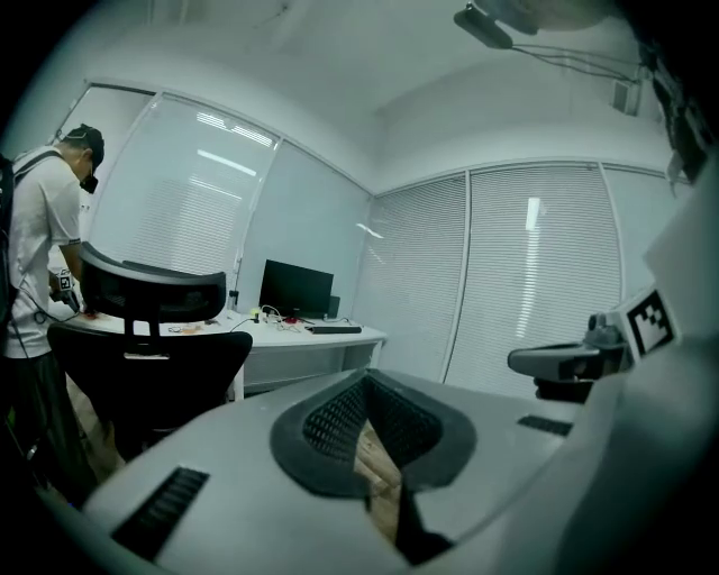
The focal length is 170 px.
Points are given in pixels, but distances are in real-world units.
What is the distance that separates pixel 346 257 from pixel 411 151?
0.849 metres

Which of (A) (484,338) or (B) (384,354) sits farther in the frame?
(B) (384,354)

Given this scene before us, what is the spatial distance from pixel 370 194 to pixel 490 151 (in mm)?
768

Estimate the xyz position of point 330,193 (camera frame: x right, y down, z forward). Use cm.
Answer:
(-17.7, -53.6, 89.1)

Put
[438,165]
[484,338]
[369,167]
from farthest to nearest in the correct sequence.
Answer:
1. [369,167]
2. [438,165]
3. [484,338]

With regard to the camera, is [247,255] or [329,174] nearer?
[247,255]

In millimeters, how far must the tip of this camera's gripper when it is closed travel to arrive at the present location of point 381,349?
906

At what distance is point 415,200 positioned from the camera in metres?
0.898

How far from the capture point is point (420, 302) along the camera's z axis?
83.4cm

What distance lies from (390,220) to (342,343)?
76.1cm

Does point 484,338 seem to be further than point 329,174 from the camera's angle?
No

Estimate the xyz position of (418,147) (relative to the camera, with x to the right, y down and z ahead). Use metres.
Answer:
(0.371, -0.915, 0.895)

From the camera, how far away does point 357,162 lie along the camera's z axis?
957 mm

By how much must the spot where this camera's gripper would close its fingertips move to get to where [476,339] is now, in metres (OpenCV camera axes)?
(0.497, 0.178, 0.534)

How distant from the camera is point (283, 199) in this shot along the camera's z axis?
0.723 metres

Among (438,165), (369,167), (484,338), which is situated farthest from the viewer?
(369,167)

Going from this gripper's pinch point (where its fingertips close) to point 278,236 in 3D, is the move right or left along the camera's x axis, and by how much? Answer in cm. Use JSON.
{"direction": "left", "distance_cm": 40.8}

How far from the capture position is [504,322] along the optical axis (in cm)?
57.7

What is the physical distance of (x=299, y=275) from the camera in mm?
836

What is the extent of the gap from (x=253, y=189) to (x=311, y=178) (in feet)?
1.016

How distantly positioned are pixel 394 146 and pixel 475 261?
1.012m

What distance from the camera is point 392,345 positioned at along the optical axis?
35.86 inches

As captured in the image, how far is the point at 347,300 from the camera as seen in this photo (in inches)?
42.26

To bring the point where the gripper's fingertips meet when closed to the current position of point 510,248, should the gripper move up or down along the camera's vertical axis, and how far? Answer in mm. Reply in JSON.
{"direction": "up", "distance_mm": 218}

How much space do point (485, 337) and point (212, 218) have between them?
129.2cm

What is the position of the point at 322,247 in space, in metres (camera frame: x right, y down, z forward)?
(-0.215, -0.220, 0.914)

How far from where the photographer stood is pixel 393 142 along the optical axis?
102.8 cm
